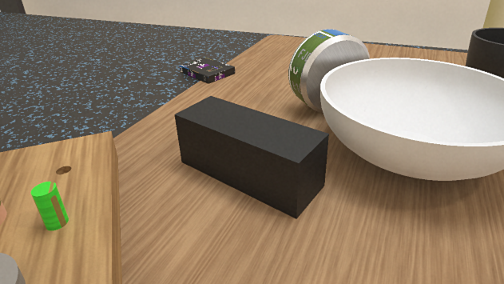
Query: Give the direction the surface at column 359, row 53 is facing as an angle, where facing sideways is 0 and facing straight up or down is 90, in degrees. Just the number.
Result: 0
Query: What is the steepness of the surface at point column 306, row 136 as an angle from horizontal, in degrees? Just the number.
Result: 0
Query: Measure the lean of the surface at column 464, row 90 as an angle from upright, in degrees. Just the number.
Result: 20
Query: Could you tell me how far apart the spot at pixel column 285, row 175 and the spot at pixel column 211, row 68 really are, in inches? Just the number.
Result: 10.9
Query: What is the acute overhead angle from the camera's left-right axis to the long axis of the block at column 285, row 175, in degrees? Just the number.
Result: 37
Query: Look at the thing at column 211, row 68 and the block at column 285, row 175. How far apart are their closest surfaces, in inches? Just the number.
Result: 5.5
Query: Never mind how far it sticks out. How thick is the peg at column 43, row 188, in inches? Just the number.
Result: 0.5
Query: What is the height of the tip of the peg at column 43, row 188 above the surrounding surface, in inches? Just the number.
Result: 1.0
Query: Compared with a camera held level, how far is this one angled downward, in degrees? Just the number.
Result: 33
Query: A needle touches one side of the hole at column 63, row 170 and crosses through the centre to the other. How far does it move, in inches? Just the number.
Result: 0.4
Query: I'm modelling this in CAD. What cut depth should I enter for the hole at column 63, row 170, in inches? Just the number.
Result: 0.2
